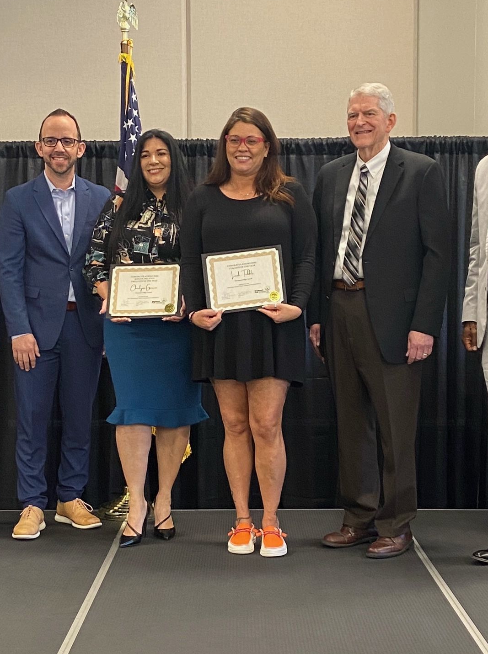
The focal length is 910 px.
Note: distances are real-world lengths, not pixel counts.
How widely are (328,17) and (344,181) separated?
208 centimetres

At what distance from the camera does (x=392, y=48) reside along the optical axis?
5.20 meters

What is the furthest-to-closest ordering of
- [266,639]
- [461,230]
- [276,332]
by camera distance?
1. [461,230]
2. [276,332]
3. [266,639]

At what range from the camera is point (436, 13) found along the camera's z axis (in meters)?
5.18

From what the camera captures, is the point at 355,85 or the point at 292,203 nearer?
the point at 292,203

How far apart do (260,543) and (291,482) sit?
94 centimetres

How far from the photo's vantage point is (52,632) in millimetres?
2659

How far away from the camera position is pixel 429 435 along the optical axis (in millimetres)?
4501

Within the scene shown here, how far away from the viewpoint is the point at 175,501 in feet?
14.9

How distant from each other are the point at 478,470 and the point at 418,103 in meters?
2.11

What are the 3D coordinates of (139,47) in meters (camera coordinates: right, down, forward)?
(-0.60, -1.59, 5.18)

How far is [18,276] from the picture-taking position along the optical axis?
12.4 feet

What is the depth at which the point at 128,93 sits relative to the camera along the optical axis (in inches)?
163

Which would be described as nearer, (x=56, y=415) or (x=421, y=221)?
(x=421, y=221)

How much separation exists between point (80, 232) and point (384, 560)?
1826 mm

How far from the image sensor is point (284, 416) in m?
4.50

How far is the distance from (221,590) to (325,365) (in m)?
1.31

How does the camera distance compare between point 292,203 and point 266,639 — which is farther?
point 292,203

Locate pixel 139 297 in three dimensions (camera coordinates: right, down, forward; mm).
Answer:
(-408, -114, 3524)

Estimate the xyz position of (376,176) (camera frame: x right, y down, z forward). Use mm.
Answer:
(495, -565, 3415)

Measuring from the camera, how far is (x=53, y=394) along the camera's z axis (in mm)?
3969

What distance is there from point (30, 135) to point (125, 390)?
7.26 feet

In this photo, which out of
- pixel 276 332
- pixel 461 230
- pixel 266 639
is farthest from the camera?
pixel 461 230
